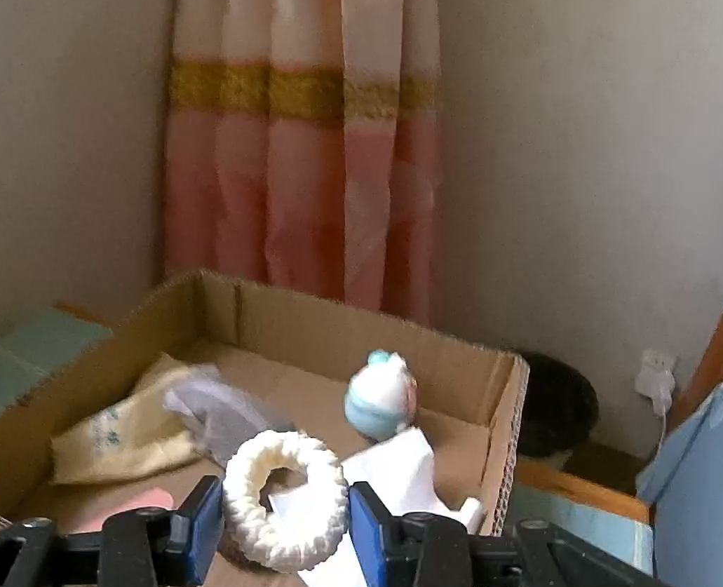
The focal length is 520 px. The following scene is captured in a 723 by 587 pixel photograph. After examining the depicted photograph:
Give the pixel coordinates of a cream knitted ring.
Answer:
(287,500)

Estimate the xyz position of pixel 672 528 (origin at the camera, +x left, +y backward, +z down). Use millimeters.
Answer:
(-549, -710, 367)

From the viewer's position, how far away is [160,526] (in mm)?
86

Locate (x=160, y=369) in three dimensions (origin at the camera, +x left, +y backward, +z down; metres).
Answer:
(0.142, -0.349, 0.053)

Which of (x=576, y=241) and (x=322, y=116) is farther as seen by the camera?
(x=576, y=241)

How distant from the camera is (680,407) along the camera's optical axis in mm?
888

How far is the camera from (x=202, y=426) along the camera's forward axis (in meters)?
0.288

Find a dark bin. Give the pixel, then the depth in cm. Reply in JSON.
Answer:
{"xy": [557, 409], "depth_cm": 99.6}

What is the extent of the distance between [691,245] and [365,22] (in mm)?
733

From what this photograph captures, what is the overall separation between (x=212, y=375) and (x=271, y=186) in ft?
1.148

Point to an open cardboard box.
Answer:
(505,423)

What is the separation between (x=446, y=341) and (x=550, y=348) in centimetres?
78.2

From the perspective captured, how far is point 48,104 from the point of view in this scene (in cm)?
43.2

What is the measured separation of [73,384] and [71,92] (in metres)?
0.349

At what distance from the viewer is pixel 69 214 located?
0.501 m

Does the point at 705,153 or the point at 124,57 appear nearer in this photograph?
the point at 124,57

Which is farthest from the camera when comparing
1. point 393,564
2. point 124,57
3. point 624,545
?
point 124,57

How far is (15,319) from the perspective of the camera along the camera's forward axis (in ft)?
1.463

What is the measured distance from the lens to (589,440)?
1.091 meters

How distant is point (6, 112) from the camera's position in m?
0.383
